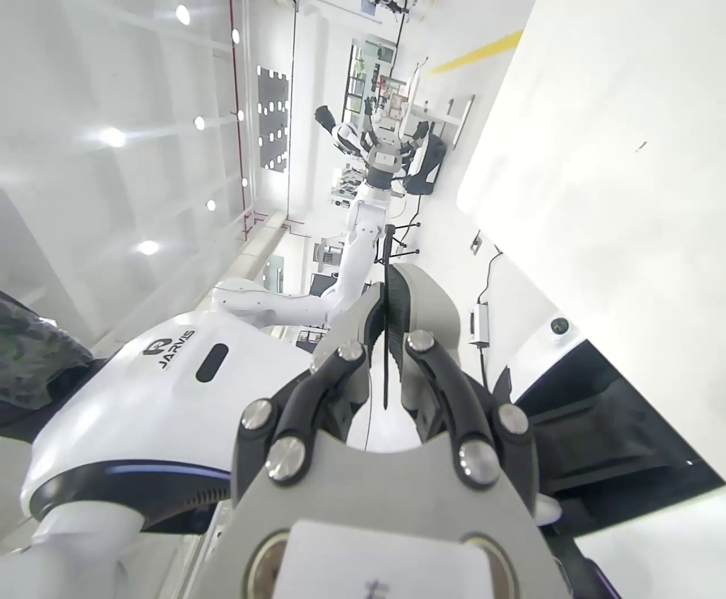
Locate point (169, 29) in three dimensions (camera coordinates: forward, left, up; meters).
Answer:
(4.347, 3.711, 4.327)

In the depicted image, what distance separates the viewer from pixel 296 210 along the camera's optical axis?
7094 mm

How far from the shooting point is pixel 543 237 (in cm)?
40.8

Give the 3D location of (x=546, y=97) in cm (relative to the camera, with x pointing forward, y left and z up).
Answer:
(46.1, -29.4, 33.3)

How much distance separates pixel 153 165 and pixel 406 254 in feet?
15.666

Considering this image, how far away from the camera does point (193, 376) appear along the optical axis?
0.368 metres

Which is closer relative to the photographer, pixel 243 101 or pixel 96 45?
pixel 96 45

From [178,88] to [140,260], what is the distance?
3.233 m

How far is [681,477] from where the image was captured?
44.8 centimetres

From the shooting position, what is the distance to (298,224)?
23.494 feet

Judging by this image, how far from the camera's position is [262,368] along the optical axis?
423mm

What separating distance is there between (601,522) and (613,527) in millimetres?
32

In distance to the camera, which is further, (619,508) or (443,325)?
(619,508)

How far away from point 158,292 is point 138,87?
11.345 feet

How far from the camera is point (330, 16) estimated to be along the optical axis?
5847 mm

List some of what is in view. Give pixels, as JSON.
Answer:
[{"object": "thin black zip tie", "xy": [387, 318]}]

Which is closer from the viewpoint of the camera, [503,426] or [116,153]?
[503,426]

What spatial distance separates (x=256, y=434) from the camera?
0.066 m
